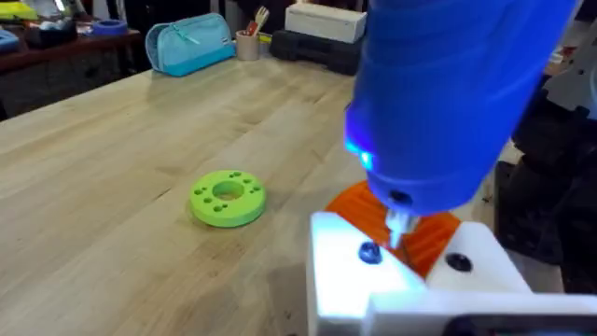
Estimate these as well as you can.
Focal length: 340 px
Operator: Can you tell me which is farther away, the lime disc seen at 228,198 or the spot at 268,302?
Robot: The lime disc seen at 228,198.
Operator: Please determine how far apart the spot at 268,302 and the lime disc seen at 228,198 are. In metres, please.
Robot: Roughly 0.145 metres.
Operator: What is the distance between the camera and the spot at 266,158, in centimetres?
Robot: Estimated at 50.5 centimetres.
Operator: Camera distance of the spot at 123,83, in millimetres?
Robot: Maybe 673 millimetres.
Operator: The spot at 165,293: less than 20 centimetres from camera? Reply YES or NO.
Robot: NO.
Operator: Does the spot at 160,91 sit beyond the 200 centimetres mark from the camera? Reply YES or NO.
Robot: NO.
